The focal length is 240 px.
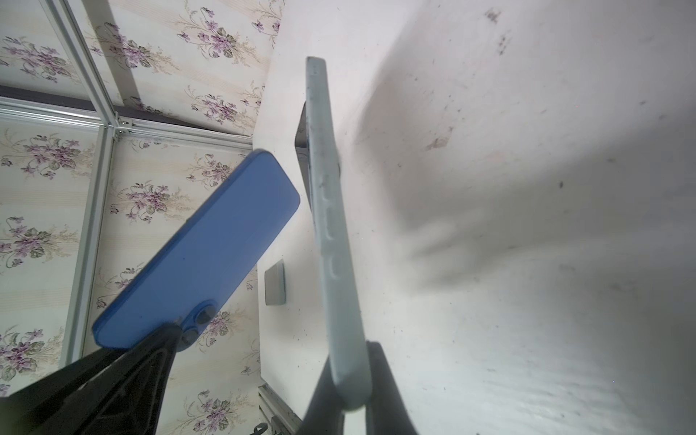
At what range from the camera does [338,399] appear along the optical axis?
0.215 ft

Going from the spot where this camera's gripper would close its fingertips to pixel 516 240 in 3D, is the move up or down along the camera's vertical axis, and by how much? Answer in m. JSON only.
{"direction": "up", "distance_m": 0.040}

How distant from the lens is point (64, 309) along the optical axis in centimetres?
56.6

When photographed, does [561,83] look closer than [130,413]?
Yes

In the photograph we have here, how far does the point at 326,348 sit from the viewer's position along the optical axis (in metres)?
0.29

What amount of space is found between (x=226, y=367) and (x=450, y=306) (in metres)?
0.75

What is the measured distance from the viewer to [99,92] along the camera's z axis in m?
0.60

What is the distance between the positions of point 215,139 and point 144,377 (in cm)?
82.7

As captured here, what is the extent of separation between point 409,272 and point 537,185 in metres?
0.09

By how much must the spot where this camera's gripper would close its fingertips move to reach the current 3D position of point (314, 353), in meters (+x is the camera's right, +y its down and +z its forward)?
(-0.050, 0.123, 0.232)

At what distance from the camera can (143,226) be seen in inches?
27.11

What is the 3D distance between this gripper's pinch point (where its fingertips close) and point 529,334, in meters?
0.08

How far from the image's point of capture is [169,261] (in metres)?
0.15

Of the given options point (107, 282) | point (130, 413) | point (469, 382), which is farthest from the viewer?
point (107, 282)

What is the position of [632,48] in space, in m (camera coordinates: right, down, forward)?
(0.095, -0.053, 0.083)

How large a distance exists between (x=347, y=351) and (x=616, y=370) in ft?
0.32

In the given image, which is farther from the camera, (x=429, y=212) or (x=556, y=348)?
(x=429, y=212)

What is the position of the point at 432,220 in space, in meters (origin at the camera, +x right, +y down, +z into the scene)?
(0.051, 0.003, 0.156)

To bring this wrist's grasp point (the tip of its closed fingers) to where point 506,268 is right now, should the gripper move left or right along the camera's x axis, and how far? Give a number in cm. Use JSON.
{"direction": "right", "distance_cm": 7.4}

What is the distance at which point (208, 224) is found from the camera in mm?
156

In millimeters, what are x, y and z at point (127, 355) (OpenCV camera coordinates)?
(-136, 79, 147)

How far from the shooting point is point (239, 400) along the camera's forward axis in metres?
0.66

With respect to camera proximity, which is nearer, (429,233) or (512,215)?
(512,215)

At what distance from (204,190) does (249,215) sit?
74.0 cm

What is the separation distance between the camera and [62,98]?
0.68 m

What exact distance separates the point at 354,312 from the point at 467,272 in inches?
3.54

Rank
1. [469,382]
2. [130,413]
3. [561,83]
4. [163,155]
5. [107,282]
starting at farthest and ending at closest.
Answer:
[163,155] > [107,282] > [130,413] > [469,382] > [561,83]
